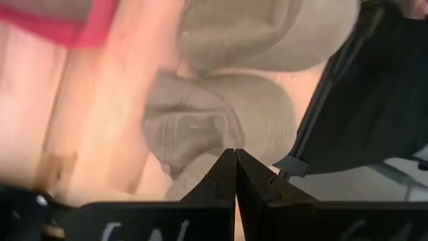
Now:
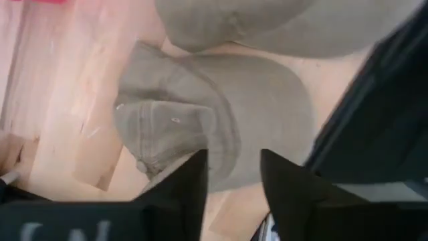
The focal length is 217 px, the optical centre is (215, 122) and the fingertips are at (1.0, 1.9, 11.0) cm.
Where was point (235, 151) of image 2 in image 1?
[242, 142]
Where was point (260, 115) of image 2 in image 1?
[257, 114]
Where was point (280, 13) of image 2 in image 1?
[264, 43]
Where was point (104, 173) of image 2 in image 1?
[132, 178]
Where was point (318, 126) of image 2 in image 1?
[298, 120]
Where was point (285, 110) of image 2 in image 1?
[274, 109]
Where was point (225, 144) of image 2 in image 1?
[235, 138]
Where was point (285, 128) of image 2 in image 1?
[275, 122]
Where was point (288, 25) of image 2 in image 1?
[270, 50]
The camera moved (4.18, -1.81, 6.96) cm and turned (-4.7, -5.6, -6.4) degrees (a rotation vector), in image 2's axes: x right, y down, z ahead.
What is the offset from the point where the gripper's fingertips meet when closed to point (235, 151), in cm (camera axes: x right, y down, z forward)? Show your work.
In image 1: (242, 142)
Lens distortion: small
Corrected for the turn = (242, 142) rotated by (4.7, 5.6, 6.4) degrees = (262, 128)
Disparity in x = 262 - 235 = 27 px
Pixels from centre = 262 - 215 = 47 px
Depth = (focal length · move right - pixels from centre · move ahead) / disparity = (217 · 4.18 - 47 · 6.96) / 27 = (907.06 - 327.12) / 27 = 579.94 / 27 = 21.5 cm
Right of the camera = (x - centre x) · depth / focal length = (235 - 215) · 21.5 / 217 = 2.0 cm
Down from the camera = (y - centre y) · depth / focal length = (151 - 122) · 21.5 / 217 = 2.9 cm
From the fingertips = (right, down, depth) - fingertips = (2.0, 2.9, 21.5) - (1.0, 1.9, 11.0) = (1.0, 1.0, 10.5) cm
Between the fingers? no
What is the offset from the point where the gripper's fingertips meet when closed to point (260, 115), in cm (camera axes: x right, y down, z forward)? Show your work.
In image 1: (257, 114)
Lens distortion: small
Corrected for the turn = (257, 114) rotated by (4.7, 5.6, 6.4) degrees = (281, 102)
Disparity in x = 281 - 260 = 21 px
Pixels from centre = 281 - 215 = 66 px
Depth = (focal length · move right - pixels from centre · move ahead) / disparity = (217 · 4.18 - 66 · 6.96) / 21 = (907.06 - 459.36) / 21 = 447.7 / 21 = 21.3 cm
Right of the camera = (x - centre x) · depth / focal length = (260 - 215) · 21.3 / 217 = 4.4 cm
Down from the camera = (y - centre y) · depth / focal length = (115 - 122) · 21.3 / 217 = -0.7 cm
From the fingertips = (right, down, depth) - fingertips = (4.4, -0.7, 21.3) - (1.0, 1.9, 11.0) = (3.4, -2.6, 10.3) cm
Between the fingers? no
